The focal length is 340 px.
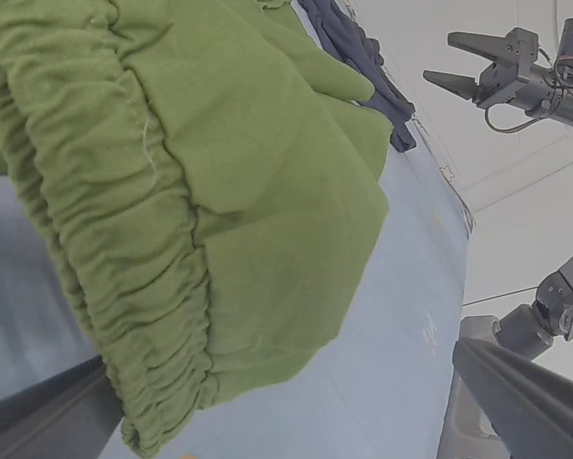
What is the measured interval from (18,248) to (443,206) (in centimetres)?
73.2

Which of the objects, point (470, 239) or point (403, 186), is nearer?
point (403, 186)

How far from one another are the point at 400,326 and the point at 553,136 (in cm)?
81.5

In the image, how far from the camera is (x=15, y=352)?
8.5cm

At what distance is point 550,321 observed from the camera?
15.68 inches

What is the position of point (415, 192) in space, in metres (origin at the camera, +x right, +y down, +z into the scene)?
(0.219, -0.060, 0.542)

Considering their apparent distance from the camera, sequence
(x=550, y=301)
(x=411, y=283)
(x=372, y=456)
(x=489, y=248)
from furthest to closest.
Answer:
(x=489, y=248), (x=550, y=301), (x=411, y=283), (x=372, y=456)

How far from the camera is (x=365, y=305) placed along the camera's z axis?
0.844 feet

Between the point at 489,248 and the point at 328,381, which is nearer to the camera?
the point at 328,381

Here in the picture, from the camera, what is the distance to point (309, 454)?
0.507ft

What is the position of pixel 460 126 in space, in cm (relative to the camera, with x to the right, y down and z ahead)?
(49.6, -28.4, 84.8)

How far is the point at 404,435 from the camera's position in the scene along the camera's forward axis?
22.4 centimetres

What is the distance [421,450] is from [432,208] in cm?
45.1

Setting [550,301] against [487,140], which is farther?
[487,140]

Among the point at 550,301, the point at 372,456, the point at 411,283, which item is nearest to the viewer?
the point at 372,456

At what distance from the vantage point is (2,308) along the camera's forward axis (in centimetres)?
8.6

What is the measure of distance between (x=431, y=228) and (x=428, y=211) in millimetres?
46

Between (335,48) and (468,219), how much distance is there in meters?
0.61

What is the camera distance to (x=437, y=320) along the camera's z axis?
374 millimetres

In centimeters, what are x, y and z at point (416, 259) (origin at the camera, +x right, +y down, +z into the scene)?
(16.1, 3.9, 40.3)

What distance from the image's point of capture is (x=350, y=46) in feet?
1.75

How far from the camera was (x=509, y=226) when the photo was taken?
821mm

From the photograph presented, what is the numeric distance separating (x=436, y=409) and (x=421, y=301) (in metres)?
0.12
